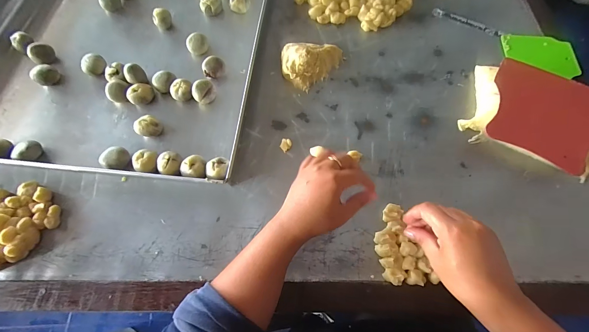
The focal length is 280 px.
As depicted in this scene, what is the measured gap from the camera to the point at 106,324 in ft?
3.436

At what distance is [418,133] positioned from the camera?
0.461 metres

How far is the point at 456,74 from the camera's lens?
19.67 inches

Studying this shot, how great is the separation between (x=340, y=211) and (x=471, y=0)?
1.823 feet

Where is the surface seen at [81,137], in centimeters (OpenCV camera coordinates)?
(-36.0, -4.7, 46.7)

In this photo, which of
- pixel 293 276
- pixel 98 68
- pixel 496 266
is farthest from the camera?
pixel 98 68

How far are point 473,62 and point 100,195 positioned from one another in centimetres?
67.2

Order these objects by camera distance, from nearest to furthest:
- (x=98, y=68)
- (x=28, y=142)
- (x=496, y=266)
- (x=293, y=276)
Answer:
(x=496, y=266) → (x=293, y=276) → (x=28, y=142) → (x=98, y=68)

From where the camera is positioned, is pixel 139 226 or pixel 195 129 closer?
pixel 139 226

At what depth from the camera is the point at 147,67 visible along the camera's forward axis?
1.751 feet

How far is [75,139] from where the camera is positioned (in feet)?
1.522

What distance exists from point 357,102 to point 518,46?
1.060 ft

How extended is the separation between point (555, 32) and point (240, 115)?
1999 millimetres

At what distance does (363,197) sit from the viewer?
362 millimetres

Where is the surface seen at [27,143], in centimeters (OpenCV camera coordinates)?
(-42.7, -3.6, 44.1)

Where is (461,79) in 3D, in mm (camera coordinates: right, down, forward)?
(299, -154, 494)

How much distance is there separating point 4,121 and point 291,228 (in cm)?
55.1

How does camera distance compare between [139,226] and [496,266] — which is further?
[139,226]

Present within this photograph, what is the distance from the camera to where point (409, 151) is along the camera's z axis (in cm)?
45.0

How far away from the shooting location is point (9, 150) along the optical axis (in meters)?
0.437

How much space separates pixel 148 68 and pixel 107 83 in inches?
3.15

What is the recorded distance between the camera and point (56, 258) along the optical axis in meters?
0.395

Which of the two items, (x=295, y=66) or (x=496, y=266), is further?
(x=295, y=66)
